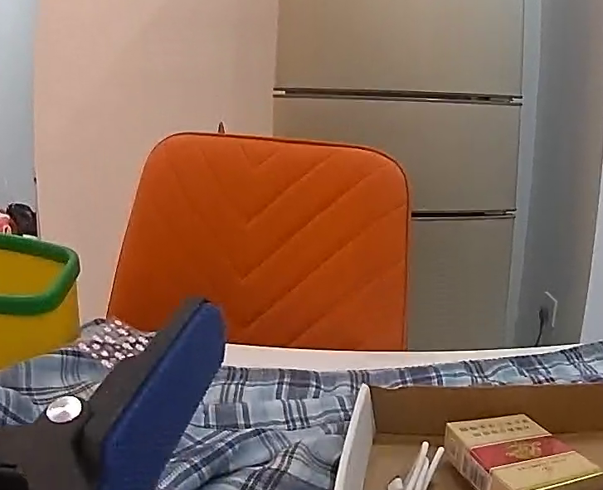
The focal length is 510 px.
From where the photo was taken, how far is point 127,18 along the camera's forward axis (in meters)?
1.449

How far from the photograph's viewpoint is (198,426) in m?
0.334

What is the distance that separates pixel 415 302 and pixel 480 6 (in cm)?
65.0

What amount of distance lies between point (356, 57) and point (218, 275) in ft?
1.965

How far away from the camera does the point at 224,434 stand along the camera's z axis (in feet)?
1.072

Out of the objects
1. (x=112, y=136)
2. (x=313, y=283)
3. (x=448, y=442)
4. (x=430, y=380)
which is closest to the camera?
(x=448, y=442)

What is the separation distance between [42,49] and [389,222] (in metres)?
1.547

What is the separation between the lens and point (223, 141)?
0.572 meters

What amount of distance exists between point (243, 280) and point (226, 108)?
105.8 centimetres

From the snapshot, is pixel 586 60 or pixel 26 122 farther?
pixel 26 122

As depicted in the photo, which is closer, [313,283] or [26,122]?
[313,283]

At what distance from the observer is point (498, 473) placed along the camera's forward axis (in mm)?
227

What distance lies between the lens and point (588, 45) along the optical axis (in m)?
1.076

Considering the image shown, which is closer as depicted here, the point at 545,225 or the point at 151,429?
the point at 151,429

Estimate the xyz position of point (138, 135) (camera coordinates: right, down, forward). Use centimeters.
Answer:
(-53.3, -32.3, 154.8)

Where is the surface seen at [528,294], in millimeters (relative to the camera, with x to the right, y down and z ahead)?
(728, 180, 1544)

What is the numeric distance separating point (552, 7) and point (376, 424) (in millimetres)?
1423

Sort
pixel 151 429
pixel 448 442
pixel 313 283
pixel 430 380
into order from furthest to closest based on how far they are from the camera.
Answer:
pixel 313 283 → pixel 430 380 → pixel 448 442 → pixel 151 429

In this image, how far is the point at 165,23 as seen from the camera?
56.83 inches

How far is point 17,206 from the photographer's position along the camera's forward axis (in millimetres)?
2728

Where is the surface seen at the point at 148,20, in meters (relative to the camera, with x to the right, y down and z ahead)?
(-0.515, -0.667, 1.445)

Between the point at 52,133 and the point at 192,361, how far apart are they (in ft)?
5.677

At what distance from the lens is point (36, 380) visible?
0.317 meters
